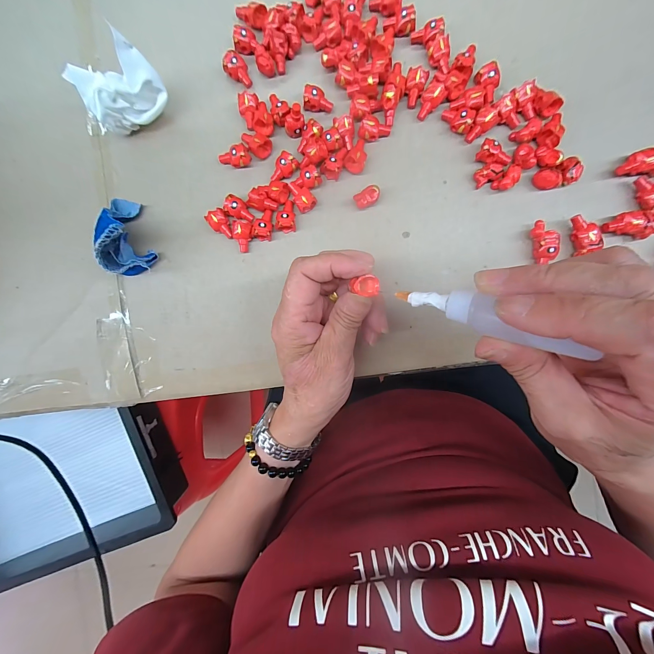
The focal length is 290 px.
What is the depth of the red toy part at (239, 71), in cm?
24.3
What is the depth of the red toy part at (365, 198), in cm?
24.3
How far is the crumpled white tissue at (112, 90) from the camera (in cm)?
23.3
